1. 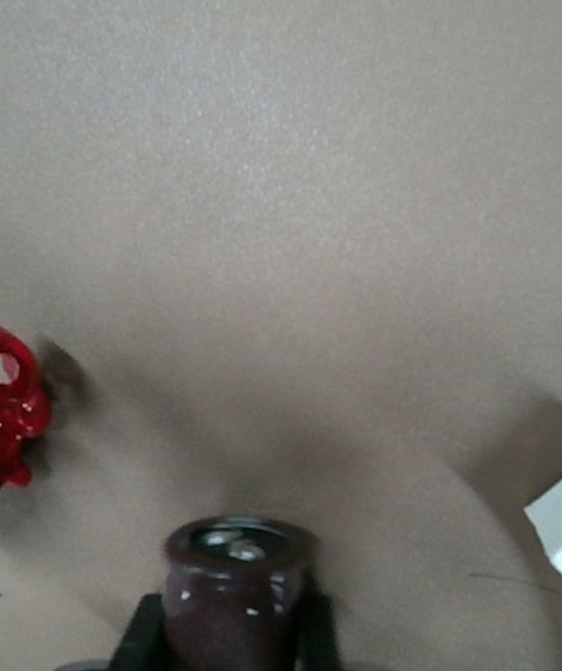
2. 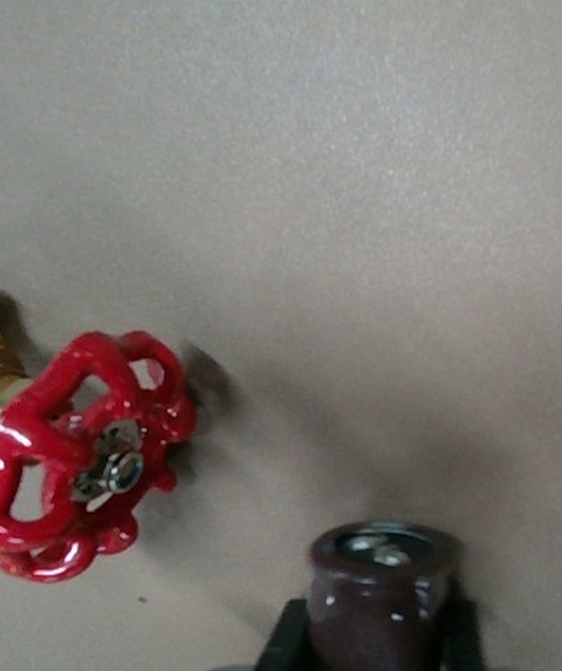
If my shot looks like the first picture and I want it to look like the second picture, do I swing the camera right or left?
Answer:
left
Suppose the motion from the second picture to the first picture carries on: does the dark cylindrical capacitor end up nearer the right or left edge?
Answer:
left
